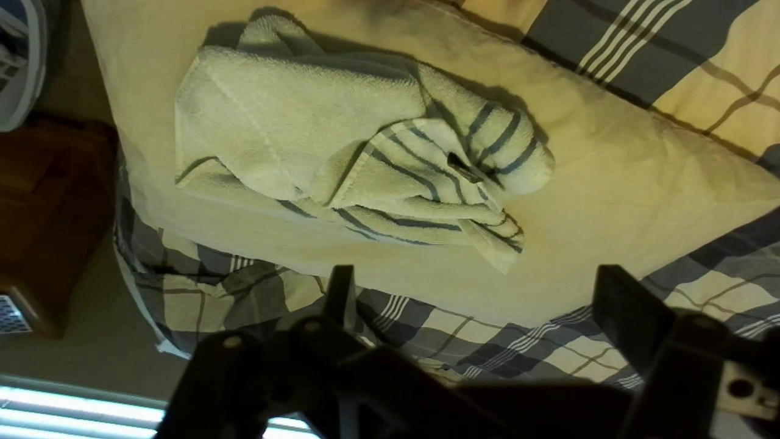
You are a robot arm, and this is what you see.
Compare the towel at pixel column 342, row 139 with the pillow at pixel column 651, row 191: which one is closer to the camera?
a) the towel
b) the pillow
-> a
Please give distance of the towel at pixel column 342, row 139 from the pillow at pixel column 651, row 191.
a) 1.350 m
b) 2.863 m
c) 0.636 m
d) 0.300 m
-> d
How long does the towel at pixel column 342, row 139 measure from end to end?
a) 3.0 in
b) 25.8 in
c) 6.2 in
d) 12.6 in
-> d
